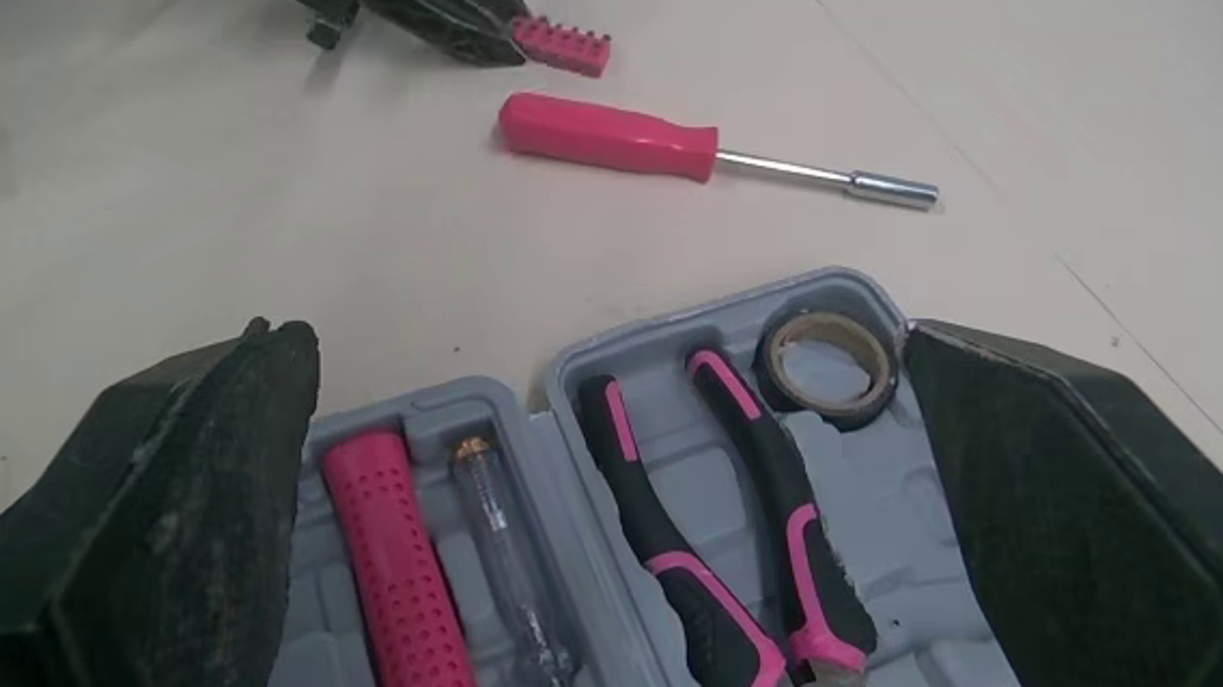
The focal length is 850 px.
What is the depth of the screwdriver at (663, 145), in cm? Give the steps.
Physical size ≈ 17.1 cm
Endpoints: (499, 118), (936, 192)
Apparent size = √((936 - 499)² + (192 - 118)²) = 443 px
Depth = focal length × physical size / apparent size = 850 × 17.1 / 443 = 32.8 cm
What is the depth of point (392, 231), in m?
0.32
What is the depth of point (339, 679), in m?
0.21
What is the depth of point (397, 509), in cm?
23.1
